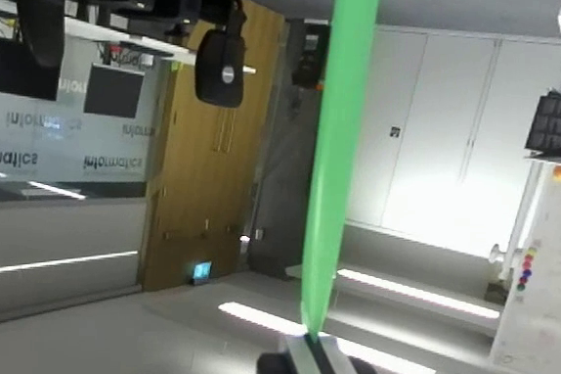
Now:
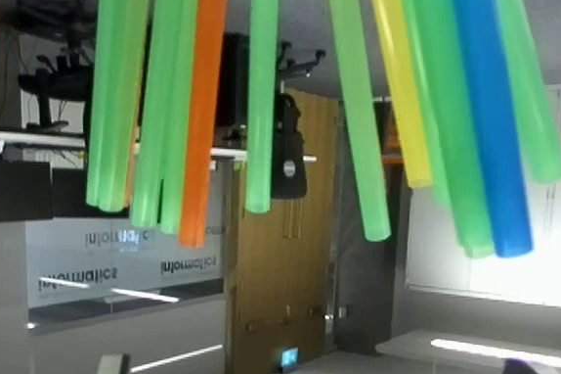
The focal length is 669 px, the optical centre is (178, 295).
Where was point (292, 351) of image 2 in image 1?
[205, 265]
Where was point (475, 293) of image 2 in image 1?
[385, 229]
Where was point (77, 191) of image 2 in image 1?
[3, 59]
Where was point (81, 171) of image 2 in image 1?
[10, 38]
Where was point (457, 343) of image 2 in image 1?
[362, 274]
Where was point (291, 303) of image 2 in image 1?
[211, 218]
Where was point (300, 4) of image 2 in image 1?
out of view
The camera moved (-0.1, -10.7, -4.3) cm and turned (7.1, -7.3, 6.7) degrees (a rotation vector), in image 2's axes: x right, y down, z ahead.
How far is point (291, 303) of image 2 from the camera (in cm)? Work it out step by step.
In image 1: (211, 218)
Lens distortion: small
Without the rotation = (211, 218) rotated by (-7.1, 7.3, -6.7) degrees = (292, 292)
Parallax in y = 292 - 303 = -11 px
Pixels from centre = 292 - 295 = -3 px
Depth = (focal length * move down - pixels from centre * move ahead) / parallax = (669 * (-10.7) - (-3) * (-4.3)) / (-11) = (-7158.3 - 12.9) / (-11) = -7171.2 / (-11) = 651.9 cm
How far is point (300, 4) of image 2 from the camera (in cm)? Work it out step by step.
In image 1: out of view, so can't triangulate
Depth: about 348.3 cm
